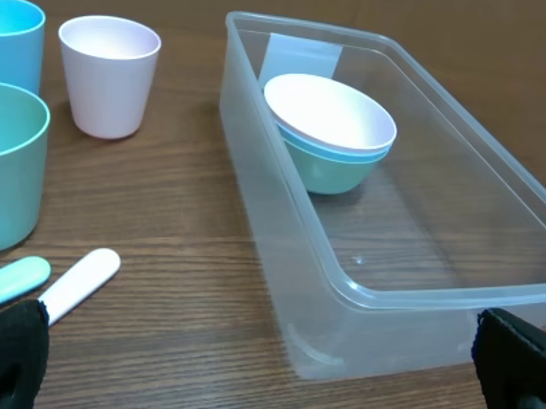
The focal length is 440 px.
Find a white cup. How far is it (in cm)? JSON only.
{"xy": [103, 67], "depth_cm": 31.7}
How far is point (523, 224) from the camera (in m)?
0.295
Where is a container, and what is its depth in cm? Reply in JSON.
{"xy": [448, 240], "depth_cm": 36.2}
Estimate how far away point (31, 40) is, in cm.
31.9
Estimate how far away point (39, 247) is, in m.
0.276
